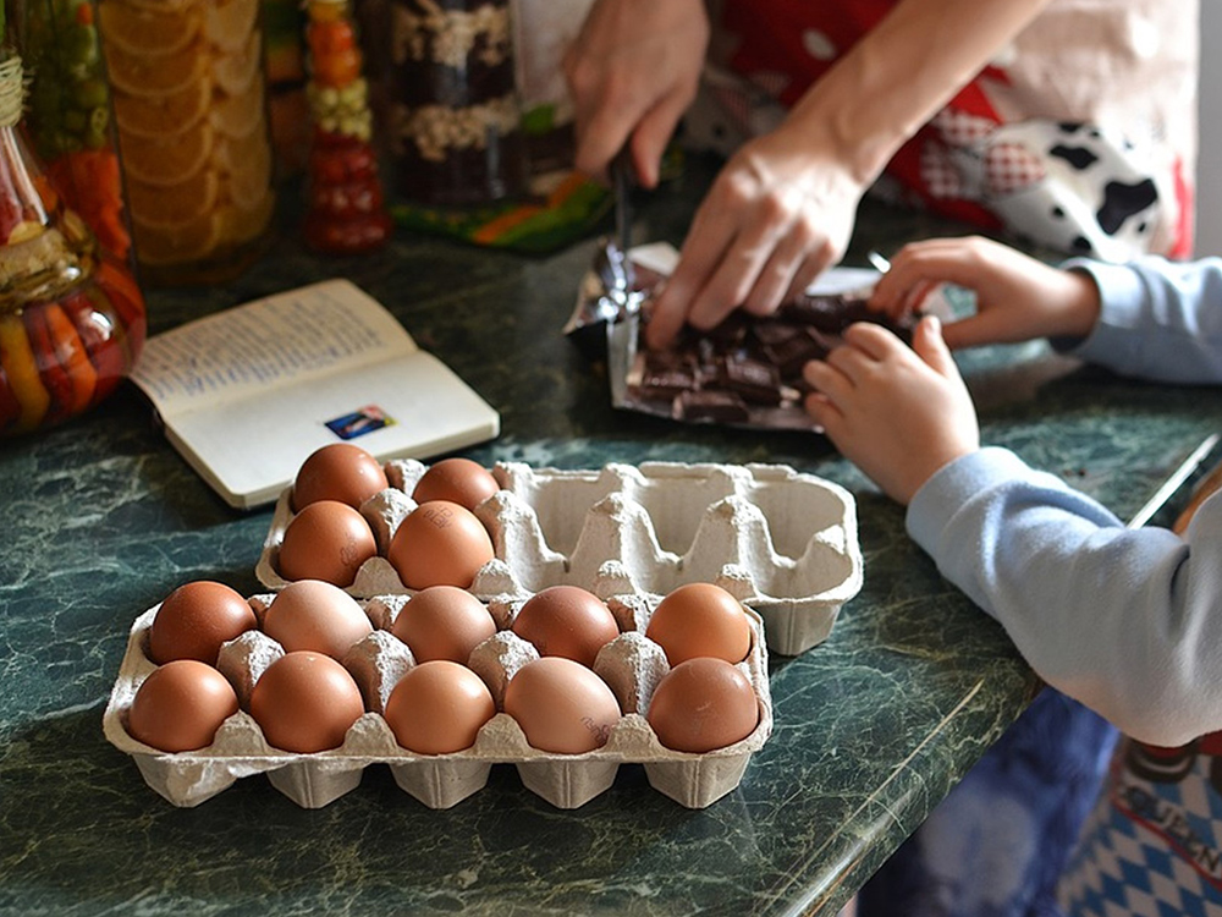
<question>How far into the scene is the foil wrapper, counting from the camera?
Options: 0.645 m | 1.103 m | 0.377 m</question>
<answer>1.103 m</answer>
<question>Quick one: depth of the brown egg at [561, 706]?
Options: 0.522 m | 0.330 m | 0.824 m | 0.209 m</question>
<answer>0.824 m</answer>
<question>Who is nearer to the camera, the open notebook or the egg carton at [460, 767]?
Options: the egg carton | the open notebook</question>
<answer>the egg carton</answer>
<question>Please give distance of the open notebook at [301, 390] from the brown egg at [561, 706].
Options: 0.315 m | 0.154 m</question>
<answer>0.315 m</answer>
<question>What's the camera's distance to the spot at [1137, 655]?
Options: 1.712 m | 0.883 m | 0.456 m | 3.317 m</question>
<answer>0.883 m</answer>
